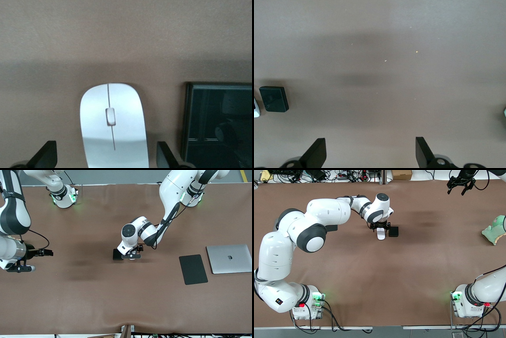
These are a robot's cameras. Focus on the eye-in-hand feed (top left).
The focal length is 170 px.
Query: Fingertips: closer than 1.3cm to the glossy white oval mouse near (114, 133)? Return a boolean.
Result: False
